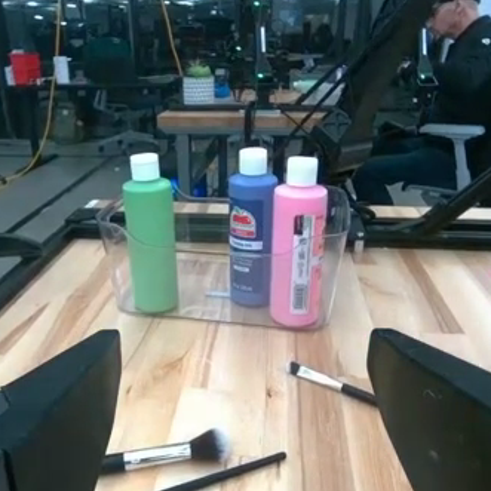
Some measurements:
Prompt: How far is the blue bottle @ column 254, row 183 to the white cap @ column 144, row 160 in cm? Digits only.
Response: 10.8

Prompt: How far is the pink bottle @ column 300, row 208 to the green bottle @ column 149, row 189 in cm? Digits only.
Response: 14.5

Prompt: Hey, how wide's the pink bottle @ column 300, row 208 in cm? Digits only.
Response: 4.6

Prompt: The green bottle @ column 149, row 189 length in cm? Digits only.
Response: 16.6

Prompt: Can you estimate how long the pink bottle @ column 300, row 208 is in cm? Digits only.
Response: 16.6

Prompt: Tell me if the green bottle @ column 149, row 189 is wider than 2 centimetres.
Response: Yes.

